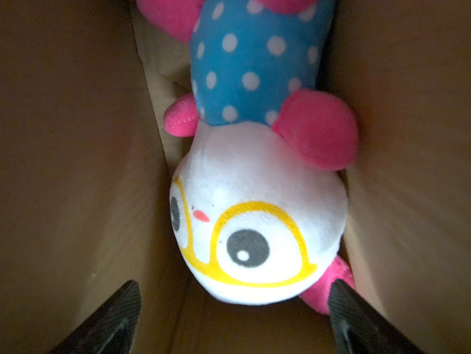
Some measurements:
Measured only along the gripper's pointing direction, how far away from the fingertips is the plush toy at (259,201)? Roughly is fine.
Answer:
about 2 cm
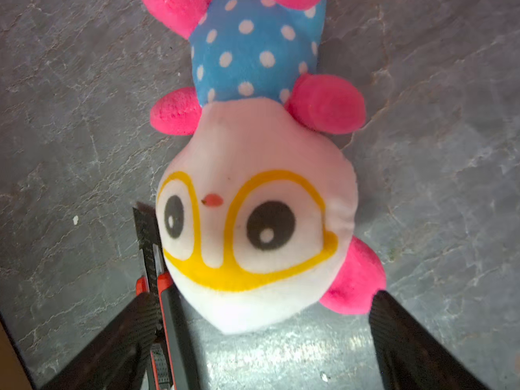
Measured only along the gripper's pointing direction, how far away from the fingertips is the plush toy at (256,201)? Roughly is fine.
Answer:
about 3 cm
